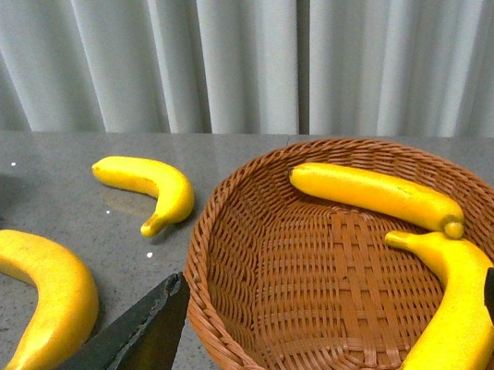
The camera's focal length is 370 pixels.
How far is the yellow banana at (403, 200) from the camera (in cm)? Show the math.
Physical size ≈ 17.6 cm
Endpoints: (294, 167), (462, 219)
Size in pixels = sqrt((462 - 294)^2 + (219 - 167)^2) = 176 px
Distance from the camera = focal length * physical size / size in pixels = 370 * 17.6 / 176 = 37.0 cm
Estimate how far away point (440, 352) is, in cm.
20.2
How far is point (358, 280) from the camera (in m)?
0.31
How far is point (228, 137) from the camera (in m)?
0.62
